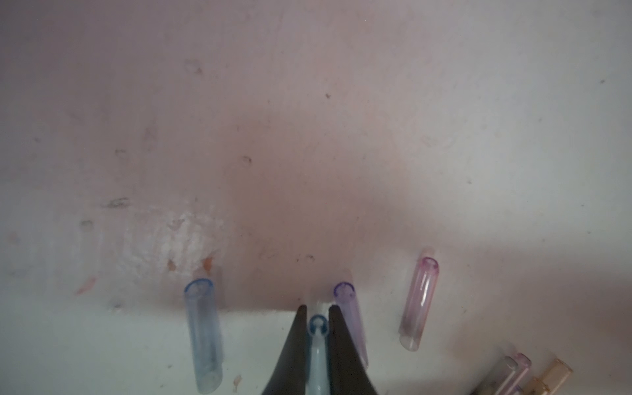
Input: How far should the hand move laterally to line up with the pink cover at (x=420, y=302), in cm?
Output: Roughly 5.4 centimetres to the right.
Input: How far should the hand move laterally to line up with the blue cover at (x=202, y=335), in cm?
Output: Roughly 4.9 centimetres to the left.
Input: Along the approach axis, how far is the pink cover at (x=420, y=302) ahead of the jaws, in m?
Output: The pink cover at (x=420, y=302): 0.017 metres.
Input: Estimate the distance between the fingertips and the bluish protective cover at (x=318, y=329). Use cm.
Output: About 0.4 centimetres straight-line.
